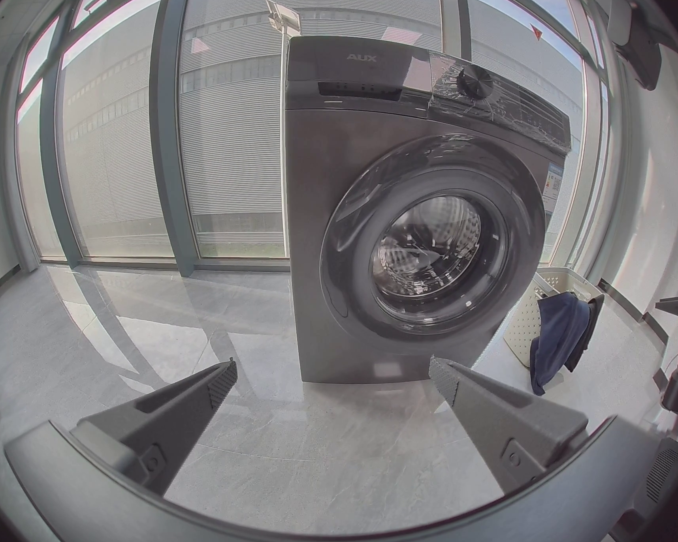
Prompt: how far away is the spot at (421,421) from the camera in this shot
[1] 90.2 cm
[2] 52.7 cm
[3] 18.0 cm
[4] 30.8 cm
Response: [2]

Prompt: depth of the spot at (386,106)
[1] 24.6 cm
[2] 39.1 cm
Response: [1]

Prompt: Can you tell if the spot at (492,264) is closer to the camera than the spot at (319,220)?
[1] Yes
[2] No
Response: [2]

